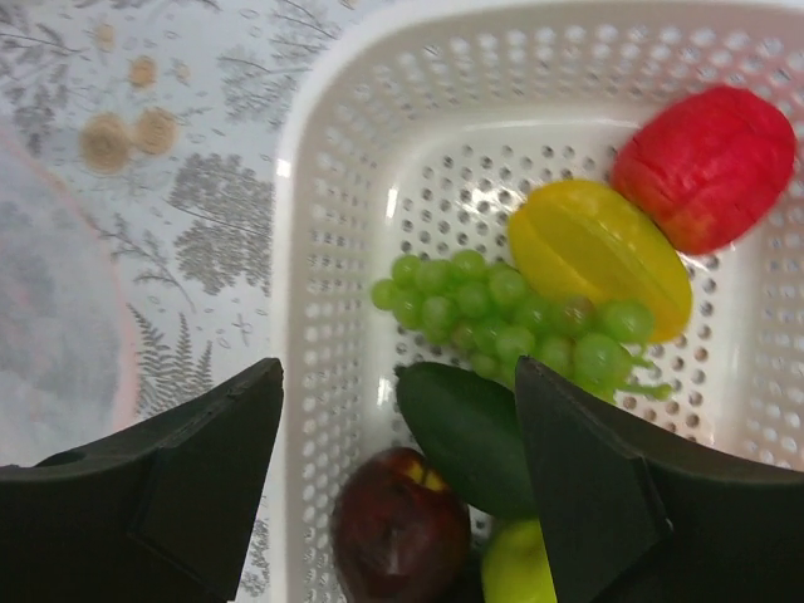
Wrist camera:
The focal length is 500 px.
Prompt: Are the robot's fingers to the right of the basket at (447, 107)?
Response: No.

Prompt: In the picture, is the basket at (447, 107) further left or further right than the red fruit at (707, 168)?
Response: Left.

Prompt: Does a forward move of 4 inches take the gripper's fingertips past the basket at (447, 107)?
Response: No.

